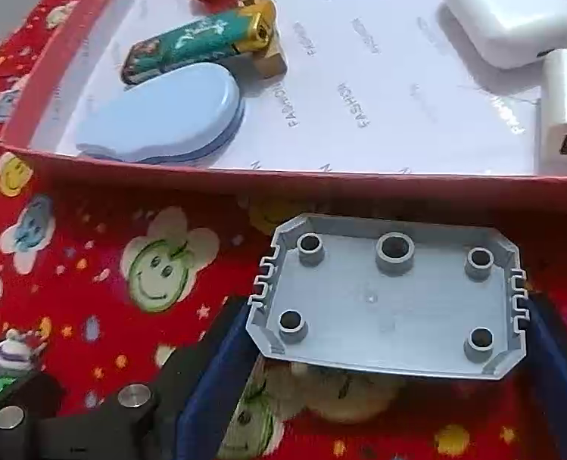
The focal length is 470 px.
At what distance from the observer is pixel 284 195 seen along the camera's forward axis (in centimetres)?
14.5

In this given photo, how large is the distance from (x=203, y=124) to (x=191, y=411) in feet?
0.364

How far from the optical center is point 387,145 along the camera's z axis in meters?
0.152

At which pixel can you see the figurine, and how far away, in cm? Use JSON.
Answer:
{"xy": [11, 349], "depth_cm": 16.1}

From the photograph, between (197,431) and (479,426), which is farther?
(479,426)

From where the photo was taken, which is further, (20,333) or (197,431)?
(20,333)

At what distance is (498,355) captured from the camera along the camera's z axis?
0.100m

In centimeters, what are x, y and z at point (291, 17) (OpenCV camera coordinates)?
(0.1, -9.4, 19.4)

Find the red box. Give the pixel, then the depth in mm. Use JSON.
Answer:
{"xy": [359, 191], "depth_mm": 128}

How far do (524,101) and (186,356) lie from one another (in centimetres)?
13.3

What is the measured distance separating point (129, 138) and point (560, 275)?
162 mm

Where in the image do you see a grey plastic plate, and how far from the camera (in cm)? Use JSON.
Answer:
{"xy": [390, 300], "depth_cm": 11.5}

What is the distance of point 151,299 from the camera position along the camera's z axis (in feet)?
0.533

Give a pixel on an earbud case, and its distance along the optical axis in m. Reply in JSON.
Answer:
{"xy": [505, 13], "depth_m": 0.134}

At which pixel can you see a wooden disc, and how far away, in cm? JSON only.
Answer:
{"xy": [345, 394], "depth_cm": 12.8}

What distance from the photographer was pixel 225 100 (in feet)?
0.553

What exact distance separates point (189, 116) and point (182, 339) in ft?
0.264

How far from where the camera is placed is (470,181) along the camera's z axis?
0.108 m

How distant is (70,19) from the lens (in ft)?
0.685

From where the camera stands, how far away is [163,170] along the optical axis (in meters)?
0.142

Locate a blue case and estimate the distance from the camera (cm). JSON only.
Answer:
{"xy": [163, 122], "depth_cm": 17.4}

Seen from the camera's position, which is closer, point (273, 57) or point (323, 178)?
point (323, 178)

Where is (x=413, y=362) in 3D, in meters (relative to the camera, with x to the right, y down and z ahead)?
(0.030, 0.032, 0.105)
